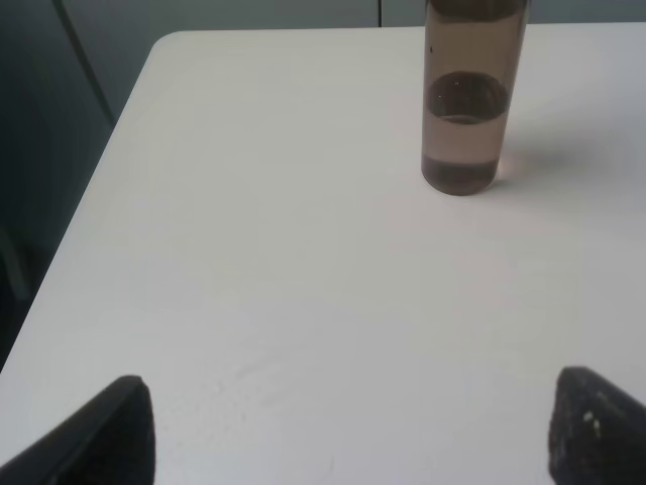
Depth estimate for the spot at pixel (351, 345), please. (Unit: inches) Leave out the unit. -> 15.9
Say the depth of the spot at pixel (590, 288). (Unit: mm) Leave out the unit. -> 421
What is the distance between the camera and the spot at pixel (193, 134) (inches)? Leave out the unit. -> 21.9
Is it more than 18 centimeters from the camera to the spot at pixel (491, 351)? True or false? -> true
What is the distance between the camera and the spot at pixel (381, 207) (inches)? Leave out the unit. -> 19.0
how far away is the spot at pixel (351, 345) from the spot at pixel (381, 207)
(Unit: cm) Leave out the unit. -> 12.5
